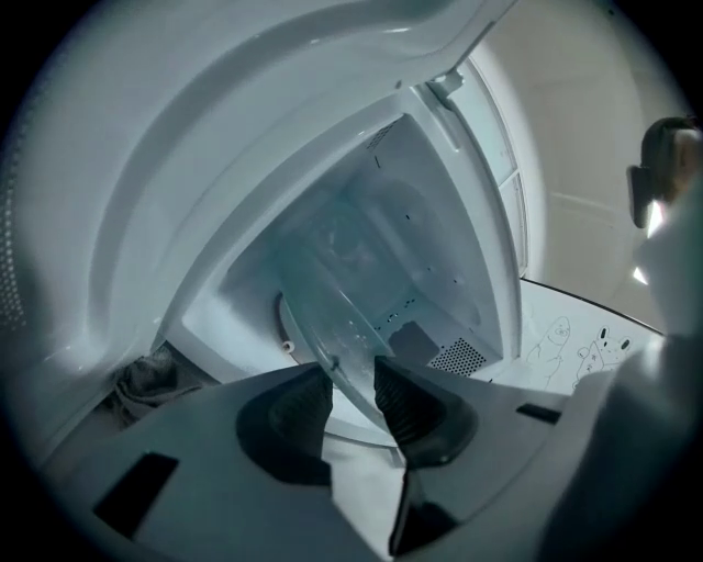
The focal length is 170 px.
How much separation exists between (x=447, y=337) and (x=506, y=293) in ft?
0.523

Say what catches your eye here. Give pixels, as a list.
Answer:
- clear glass turntable plate [353, 296]

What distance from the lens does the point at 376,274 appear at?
357 millimetres

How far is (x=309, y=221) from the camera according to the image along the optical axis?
29.6 cm

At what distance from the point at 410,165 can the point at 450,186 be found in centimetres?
3.2

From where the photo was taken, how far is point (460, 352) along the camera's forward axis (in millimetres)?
211

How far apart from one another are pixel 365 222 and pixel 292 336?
24.4 centimetres

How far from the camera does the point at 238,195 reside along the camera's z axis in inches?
1.96

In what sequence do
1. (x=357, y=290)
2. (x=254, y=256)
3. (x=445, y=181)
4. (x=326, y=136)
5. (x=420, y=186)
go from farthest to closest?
1. (x=357, y=290)
2. (x=254, y=256)
3. (x=420, y=186)
4. (x=445, y=181)
5. (x=326, y=136)

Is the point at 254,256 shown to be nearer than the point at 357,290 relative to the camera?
Yes

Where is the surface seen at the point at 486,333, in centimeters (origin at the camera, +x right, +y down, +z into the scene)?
(16.4, 6.4, 16.8)

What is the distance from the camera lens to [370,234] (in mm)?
323

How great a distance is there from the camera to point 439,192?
0.091m

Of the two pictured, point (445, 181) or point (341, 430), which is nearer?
point (445, 181)

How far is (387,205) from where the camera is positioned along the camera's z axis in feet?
0.727

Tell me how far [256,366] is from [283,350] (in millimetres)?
44

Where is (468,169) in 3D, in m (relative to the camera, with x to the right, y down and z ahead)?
(0.065, -0.064, 0.072)

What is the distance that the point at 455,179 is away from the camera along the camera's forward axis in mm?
74
